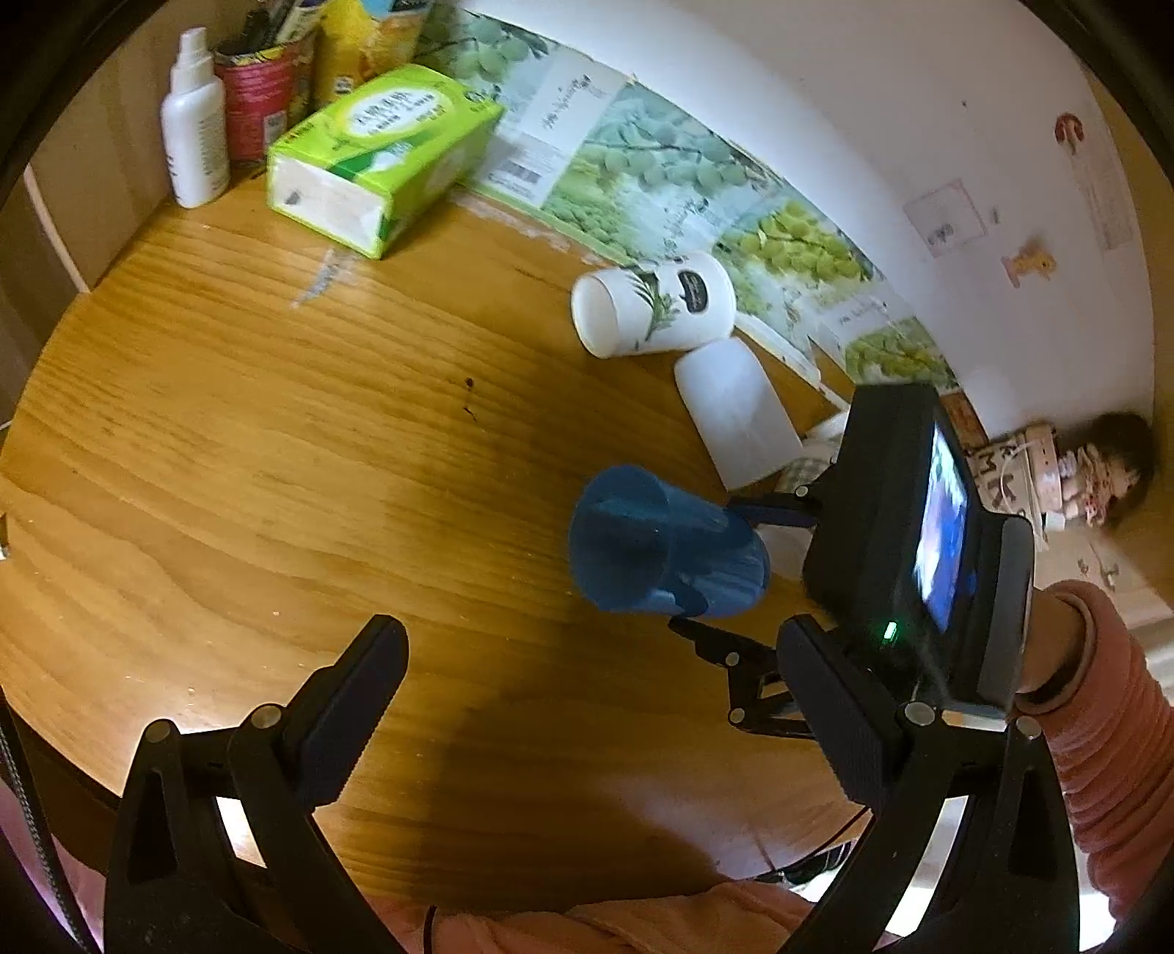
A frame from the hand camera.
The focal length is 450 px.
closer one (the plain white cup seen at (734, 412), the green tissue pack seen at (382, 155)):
green tissue pack
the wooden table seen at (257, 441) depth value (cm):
17
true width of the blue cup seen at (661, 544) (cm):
6
